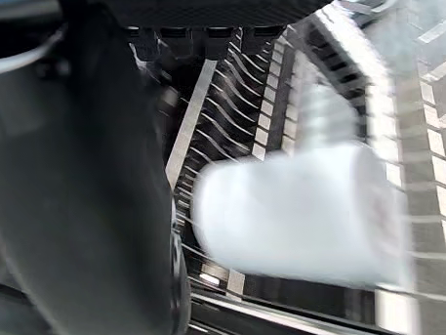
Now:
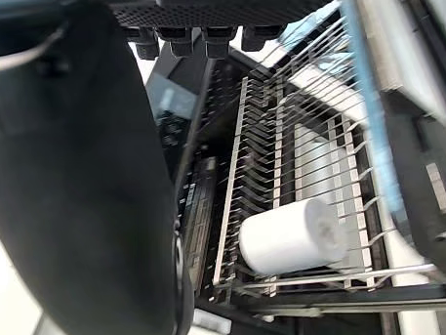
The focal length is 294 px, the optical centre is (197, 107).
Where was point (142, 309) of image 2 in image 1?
on the gripper
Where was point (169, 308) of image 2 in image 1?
on the gripper
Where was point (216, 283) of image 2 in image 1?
hidden
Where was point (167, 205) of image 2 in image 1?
on the gripper
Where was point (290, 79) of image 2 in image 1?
out of view
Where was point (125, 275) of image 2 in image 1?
on the gripper
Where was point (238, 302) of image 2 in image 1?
hidden
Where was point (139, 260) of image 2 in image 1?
on the gripper
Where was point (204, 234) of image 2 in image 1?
hidden
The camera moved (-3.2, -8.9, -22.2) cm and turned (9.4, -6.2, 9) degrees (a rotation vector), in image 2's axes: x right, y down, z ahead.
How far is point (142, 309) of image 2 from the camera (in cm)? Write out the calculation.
In image 1: it moves with the camera, so can't triangulate
Depth by eye: about 6.8 cm
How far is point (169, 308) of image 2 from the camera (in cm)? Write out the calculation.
In image 1: it moves with the camera, so can't triangulate
Depth by eye: about 7.5 cm
